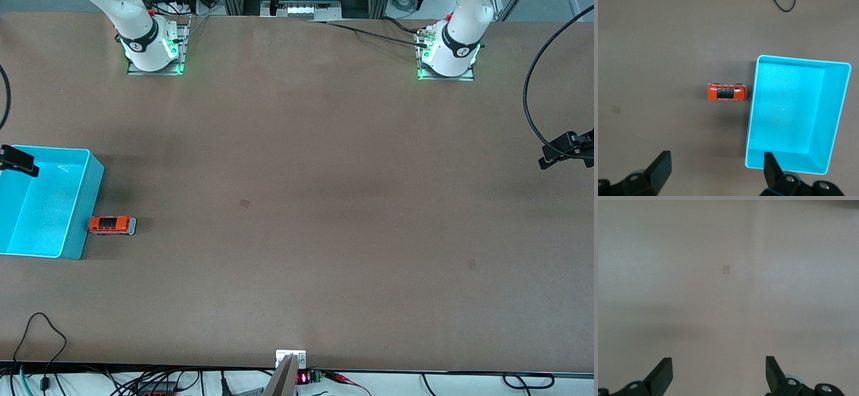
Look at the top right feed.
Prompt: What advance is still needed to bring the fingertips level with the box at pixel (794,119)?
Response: ~35.5 cm

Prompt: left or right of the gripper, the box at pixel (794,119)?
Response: right

